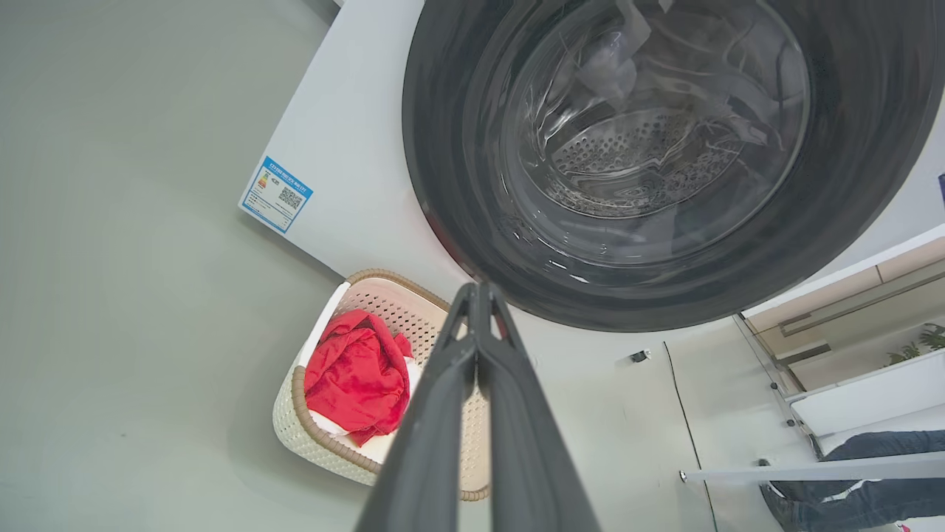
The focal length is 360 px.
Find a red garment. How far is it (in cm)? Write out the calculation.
Pixel: (356, 372)
Endpoints: (338, 424), (386, 328)
Apparent size = sqrt((386 - 338)^2 + (424 - 328)^2) = 107 px
Actual size ≈ 13.1 cm
Depth = focal length * actual size / apparent size = 360 * 13.1 / 107 = 44.1 cm
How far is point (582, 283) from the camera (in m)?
0.473
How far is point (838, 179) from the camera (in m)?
0.333
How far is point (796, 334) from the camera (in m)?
3.636
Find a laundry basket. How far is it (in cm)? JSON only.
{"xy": [375, 290], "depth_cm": 49.8}
